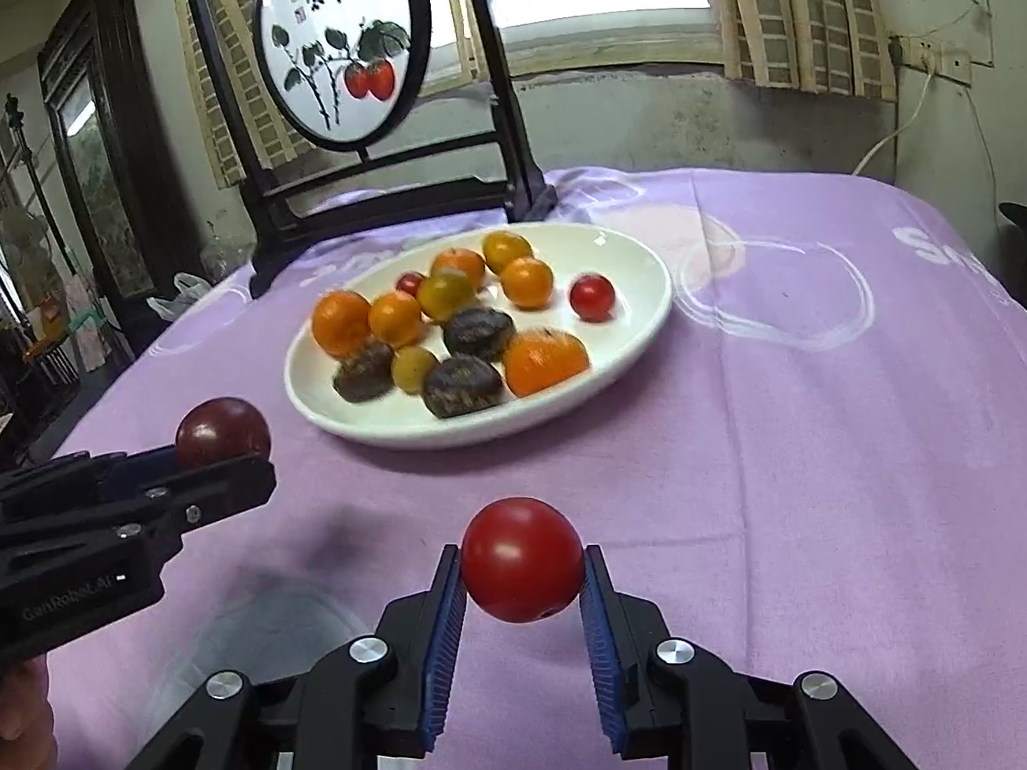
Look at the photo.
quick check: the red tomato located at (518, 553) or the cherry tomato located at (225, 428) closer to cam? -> red tomato
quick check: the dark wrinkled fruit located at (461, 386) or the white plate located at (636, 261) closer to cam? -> dark wrinkled fruit
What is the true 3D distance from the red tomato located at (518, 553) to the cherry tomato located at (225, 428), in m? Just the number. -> 0.116
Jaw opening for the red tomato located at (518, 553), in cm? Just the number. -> 2.8
